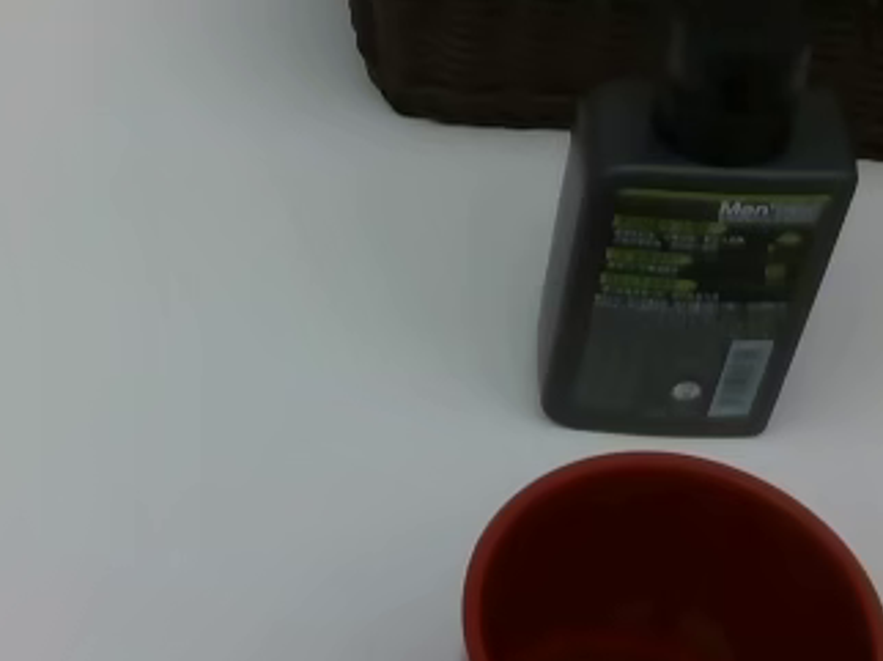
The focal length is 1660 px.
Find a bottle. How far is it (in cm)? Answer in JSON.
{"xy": [708, 176], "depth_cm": 39.8}
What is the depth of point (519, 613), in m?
0.38
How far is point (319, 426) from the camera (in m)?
0.47
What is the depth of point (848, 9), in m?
0.48
